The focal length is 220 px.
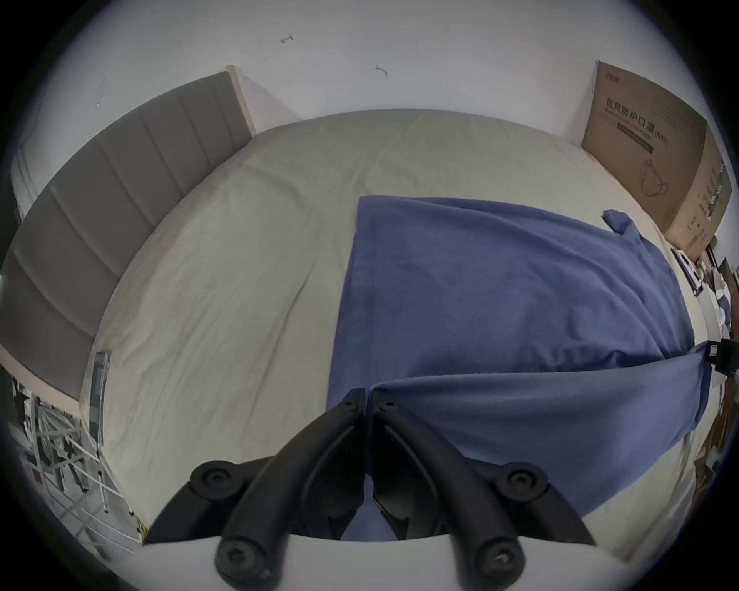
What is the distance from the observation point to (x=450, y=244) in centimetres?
20.3

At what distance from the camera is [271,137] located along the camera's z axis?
590 millimetres

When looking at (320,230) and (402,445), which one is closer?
(402,445)

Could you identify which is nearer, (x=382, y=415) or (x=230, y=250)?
(x=382, y=415)

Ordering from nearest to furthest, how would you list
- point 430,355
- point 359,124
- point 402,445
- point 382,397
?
point 402,445 < point 382,397 < point 430,355 < point 359,124

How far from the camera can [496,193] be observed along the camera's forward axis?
26.0 cm

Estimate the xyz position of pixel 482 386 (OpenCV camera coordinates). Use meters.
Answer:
(0.072, 0.057, 0.120)

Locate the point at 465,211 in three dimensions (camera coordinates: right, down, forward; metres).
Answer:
(0.104, -0.093, 0.214)

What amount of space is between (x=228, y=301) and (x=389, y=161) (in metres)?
0.327

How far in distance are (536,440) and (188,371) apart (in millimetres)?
306

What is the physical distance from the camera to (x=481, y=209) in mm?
221

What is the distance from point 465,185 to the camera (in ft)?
0.896

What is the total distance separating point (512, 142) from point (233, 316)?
0.691m

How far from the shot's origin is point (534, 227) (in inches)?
7.99

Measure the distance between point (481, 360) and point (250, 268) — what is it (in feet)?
0.809

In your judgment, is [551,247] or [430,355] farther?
[551,247]

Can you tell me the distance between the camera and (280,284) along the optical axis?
20.7cm

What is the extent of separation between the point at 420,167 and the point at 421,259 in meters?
0.209

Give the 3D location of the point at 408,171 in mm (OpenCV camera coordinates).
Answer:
(60, -196, 303)

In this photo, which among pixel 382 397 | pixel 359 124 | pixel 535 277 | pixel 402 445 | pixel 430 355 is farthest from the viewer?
pixel 359 124

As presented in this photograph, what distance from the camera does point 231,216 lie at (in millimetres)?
299

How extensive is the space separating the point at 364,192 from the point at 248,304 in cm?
20.6

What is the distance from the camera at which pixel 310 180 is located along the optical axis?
0.320m
